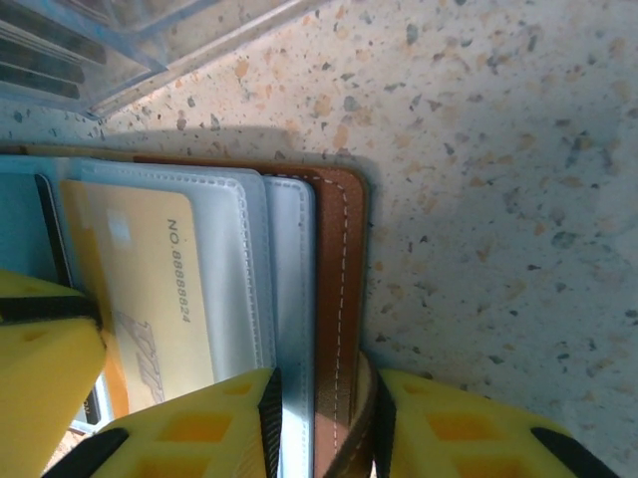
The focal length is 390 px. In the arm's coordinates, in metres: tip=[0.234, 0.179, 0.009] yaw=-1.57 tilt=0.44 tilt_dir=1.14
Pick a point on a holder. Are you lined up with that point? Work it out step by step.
Holder: pixel (339, 259)
Where the gripper would land: (326, 387)
Gap right in the image ≈ 0.004 m
Gap up in the image ≈ 0.033 m
Image right, in the arm's axes = (cos(yaw), sin(yaw)) = (cos(-1.57), sin(-1.57)) = (0.001, -1.000)
Image up, in the arm's axes = (-sin(yaw), cos(yaw)) = (1.000, 0.001)
Move = gap right × image right + gap up × image up = 0.004 × (0.001, -1.000) + 0.033 × (1.000, 0.001) = (0.033, -0.004) m
Goal = tip + move = (0.234, 0.179) + (0.033, -0.004) = (0.267, 0.175) m
Distance to move = √(0.033² + (-0.004)²) = 0.033 m
Lined up (within 0.02 m)? 0.033 ≥ 0.02, so no
